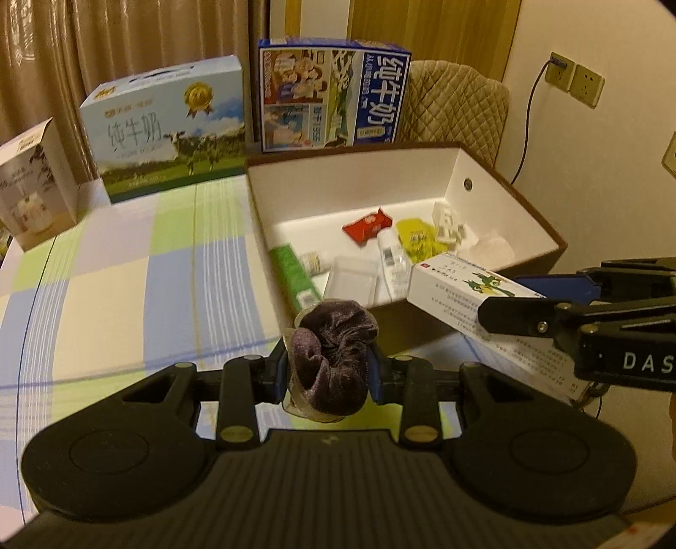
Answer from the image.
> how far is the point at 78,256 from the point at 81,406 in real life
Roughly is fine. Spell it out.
two hundred fifty-five millimetres
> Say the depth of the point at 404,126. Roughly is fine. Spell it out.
six hundred fifty-nine millimetres
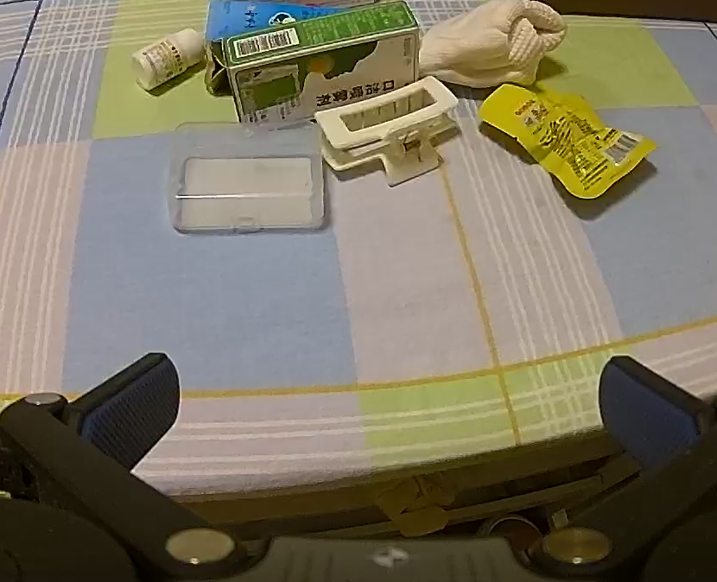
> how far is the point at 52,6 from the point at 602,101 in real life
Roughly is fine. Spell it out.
four hundred forty-one millimetres
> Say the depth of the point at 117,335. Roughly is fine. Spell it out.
three hundred sixteen millimetres
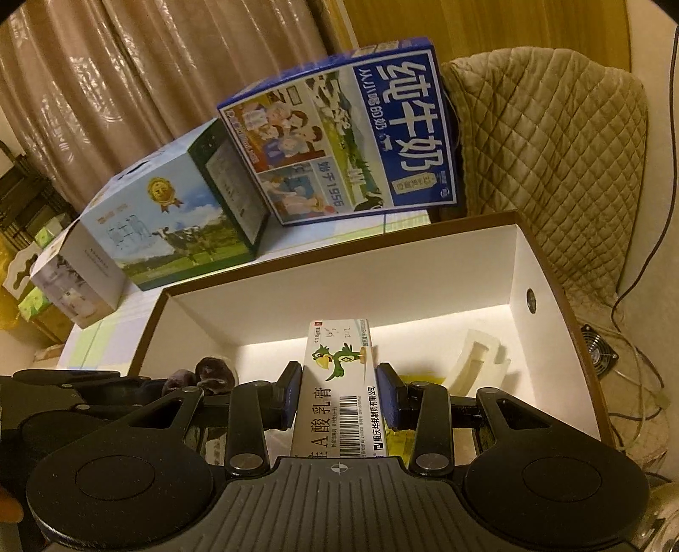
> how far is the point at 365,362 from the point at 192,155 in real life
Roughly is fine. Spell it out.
three hundred forty-nine millimetres
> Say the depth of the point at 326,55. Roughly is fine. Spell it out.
nine hundred twenty-one millimetres
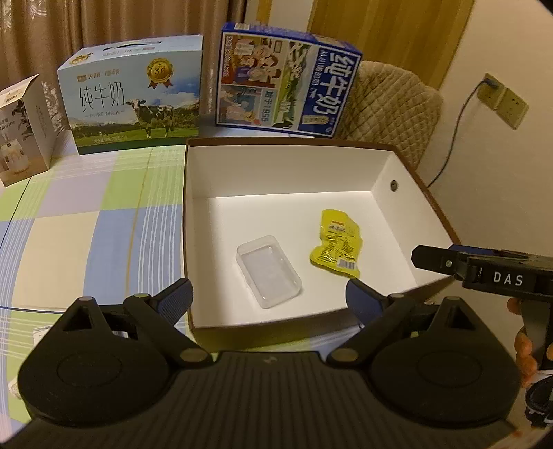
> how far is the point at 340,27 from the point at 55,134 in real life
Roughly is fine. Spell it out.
seven hundred nineteen millimetres
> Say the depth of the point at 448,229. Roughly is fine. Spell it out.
three hundred four millimetres
